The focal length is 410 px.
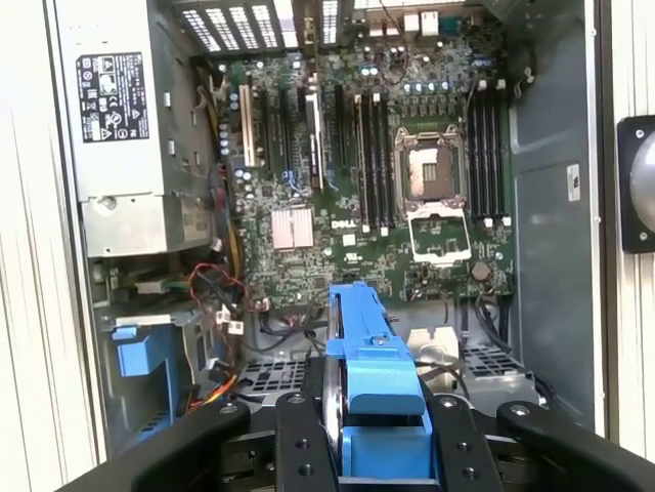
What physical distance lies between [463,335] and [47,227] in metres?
0.52

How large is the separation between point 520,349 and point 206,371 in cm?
34.9

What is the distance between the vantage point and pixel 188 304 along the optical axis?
0.38m

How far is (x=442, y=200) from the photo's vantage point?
0.45 metres

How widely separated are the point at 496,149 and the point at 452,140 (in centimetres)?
5.1

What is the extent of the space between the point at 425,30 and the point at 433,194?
16.9 centimetres

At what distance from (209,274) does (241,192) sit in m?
0.11

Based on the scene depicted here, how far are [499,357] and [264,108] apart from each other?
377mm

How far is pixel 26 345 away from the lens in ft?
1.60

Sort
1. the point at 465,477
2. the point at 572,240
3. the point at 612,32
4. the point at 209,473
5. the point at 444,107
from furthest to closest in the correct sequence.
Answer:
the point at 444,107
the point at 572,240
the point at 612,32
the point at 209,473
the point at 465,477

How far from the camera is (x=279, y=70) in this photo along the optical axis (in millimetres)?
447

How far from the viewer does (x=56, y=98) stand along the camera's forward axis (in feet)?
0.98

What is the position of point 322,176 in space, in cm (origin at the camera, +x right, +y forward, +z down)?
(-0.4, 38.4, -7.1)

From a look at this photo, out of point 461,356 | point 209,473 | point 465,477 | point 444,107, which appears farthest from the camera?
point 444,107

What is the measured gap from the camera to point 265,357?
48.1 centimetres

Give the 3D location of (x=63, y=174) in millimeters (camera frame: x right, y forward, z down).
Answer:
(-198, 302, -58)

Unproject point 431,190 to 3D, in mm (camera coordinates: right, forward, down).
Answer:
(117, 452, -69)

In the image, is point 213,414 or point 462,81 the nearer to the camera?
point 213,414

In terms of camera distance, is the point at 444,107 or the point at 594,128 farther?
the point at 444,107

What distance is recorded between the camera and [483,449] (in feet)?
0.28

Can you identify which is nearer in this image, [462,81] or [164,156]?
[164,156]

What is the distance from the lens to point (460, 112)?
1.468ft

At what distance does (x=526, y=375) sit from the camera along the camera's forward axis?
1.292ft
